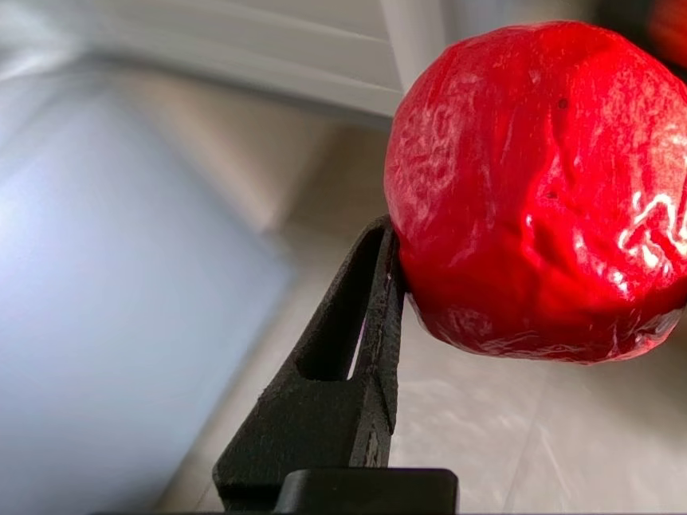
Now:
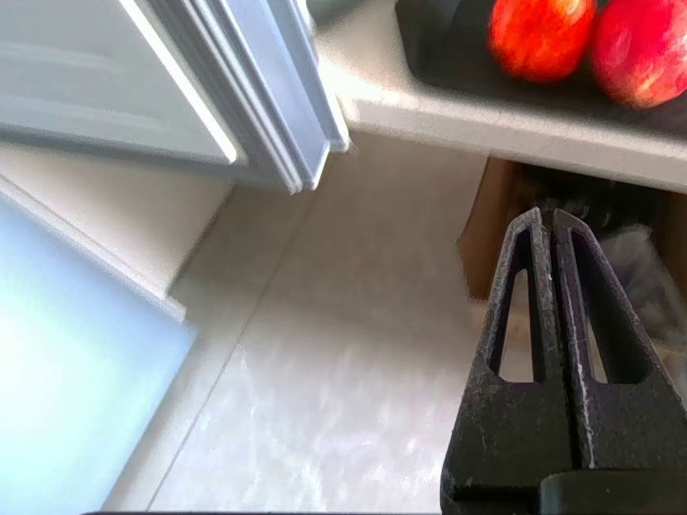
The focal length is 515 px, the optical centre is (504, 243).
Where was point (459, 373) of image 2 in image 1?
hidden
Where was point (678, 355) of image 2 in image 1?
out of view
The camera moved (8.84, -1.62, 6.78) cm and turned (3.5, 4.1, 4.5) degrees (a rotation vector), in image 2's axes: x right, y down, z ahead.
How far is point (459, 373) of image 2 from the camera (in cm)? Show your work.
Same point in image 1: hidden, so can't triangulate
Depth by eye ~ 116.1 cm
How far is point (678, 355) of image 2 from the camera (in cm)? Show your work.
Same point in image 1: out of view, so can't triangulate
Depth by eye ~ 90.3 cm
